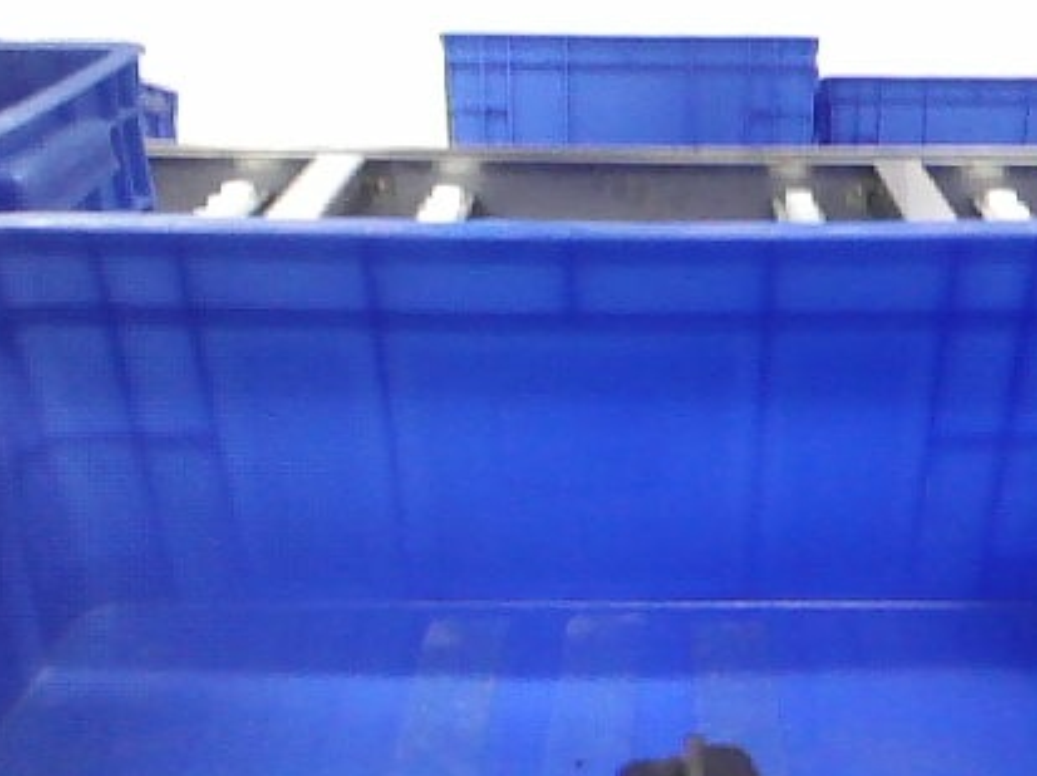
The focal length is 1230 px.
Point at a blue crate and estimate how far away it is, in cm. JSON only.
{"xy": [515, 86], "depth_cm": 144.7}
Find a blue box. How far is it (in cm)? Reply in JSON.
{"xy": [857, 109], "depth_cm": 179.4}
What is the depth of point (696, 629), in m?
0.49
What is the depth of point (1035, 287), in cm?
43.9
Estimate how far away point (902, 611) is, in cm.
50.5
